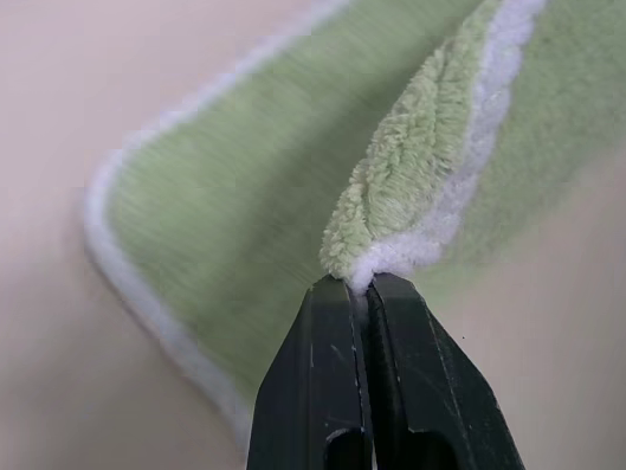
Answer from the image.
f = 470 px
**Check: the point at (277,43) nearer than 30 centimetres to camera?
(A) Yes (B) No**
A

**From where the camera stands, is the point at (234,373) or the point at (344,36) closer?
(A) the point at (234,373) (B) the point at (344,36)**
A

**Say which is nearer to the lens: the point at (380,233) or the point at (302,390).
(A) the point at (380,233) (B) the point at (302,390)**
B

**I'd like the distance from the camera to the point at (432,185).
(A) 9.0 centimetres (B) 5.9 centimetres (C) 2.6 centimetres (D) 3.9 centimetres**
A

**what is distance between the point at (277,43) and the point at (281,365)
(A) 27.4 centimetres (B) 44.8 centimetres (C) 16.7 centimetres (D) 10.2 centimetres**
C

